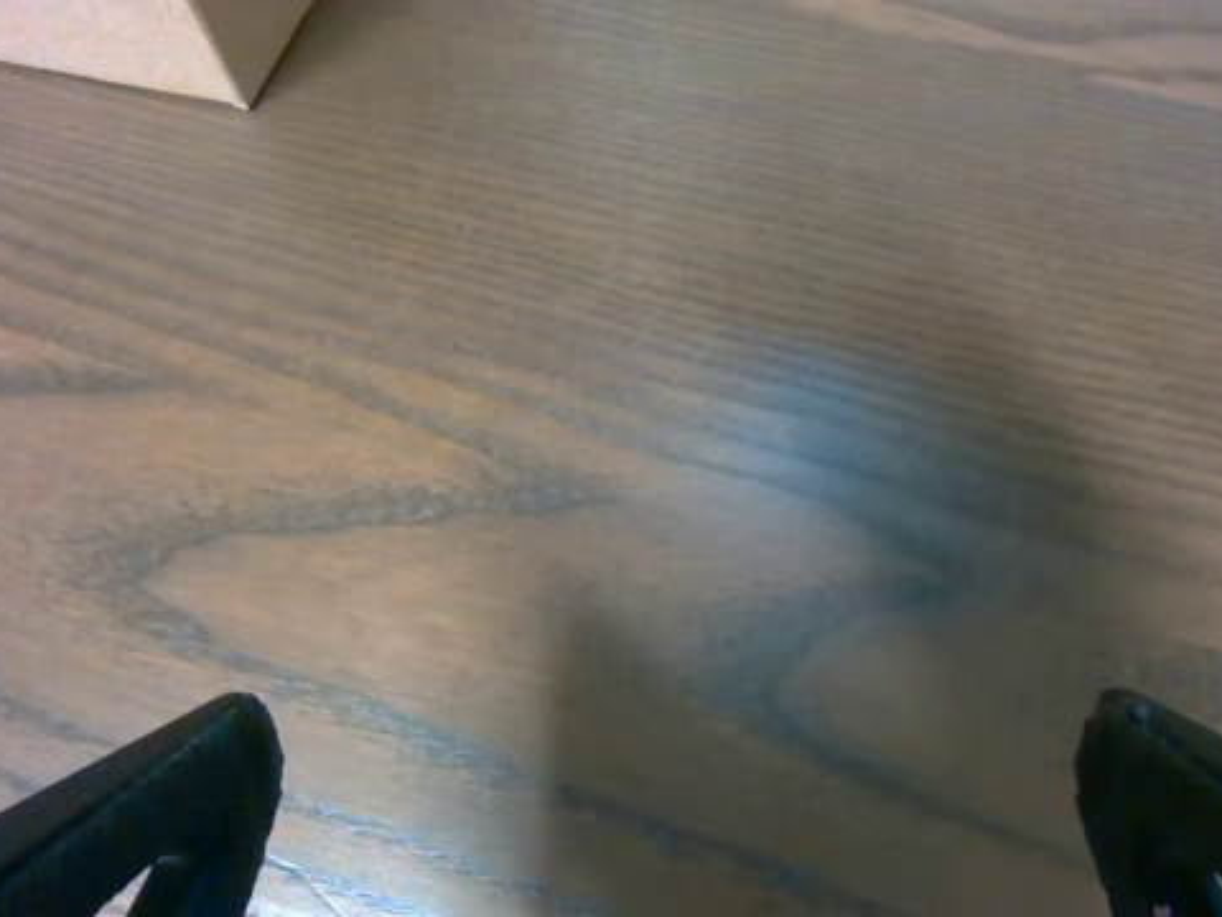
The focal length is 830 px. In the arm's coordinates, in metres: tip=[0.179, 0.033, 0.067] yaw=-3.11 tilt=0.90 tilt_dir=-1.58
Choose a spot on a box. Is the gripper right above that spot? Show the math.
Box: at (171, 47)
Where the gripper would land: (651, 806)
Offset right in the image ≈ -0.133 m
Offset up in the image ≈ 0.185 m
Image right, in the arm's axes = (cos(yaw), sin(yaw)) = (cos(-3.11), sin(-3.11)) = (-1.000, -0.032)
Image up, in the arm's axes = (-sin(yaw), cos(yaw)) = (0.032, -1.000)
Move = offset right * image right + offset up * image up = -0.133 * (-1.000, -0.032) + 0.185 * (0.032, -1.000) = (0.139, -0.181) m
Goal = tip + move = (0.179, 0.033) + (0.139, -0.181) = (0.318, -0.148) m
Distance to move = sqrt(0.139^2 + (-0.181)^2) = 0.228 m
Lined up (within 0.02 m)? 0.228 >= 0.02, so no
